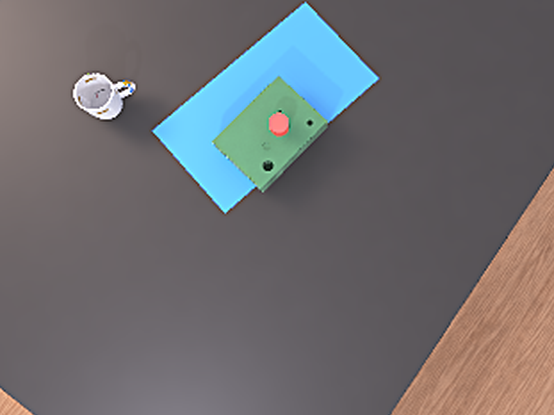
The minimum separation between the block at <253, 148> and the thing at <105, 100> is 7 inches.
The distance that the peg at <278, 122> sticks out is 1 inch.
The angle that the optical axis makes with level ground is 82°.
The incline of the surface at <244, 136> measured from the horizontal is 0°.
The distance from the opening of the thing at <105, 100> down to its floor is 3 inches.
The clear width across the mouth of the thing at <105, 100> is 3 inches.
